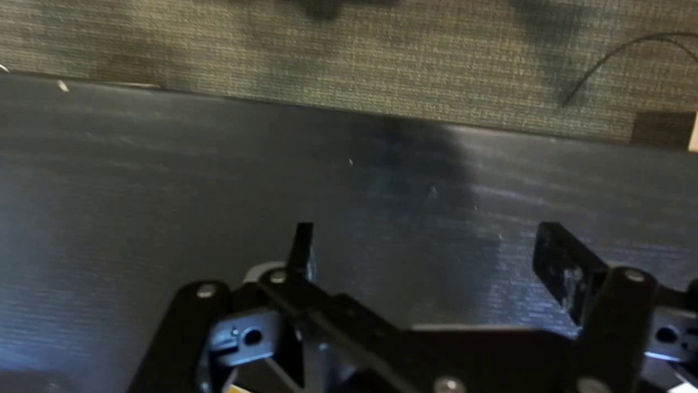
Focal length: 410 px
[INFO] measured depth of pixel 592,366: 74 millimetres
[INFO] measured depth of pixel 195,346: 88 millimetres
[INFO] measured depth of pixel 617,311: 93 millimetres
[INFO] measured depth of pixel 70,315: 282 millimetres
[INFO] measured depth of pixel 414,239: 251 millimetres
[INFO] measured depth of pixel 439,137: 235 millimetres
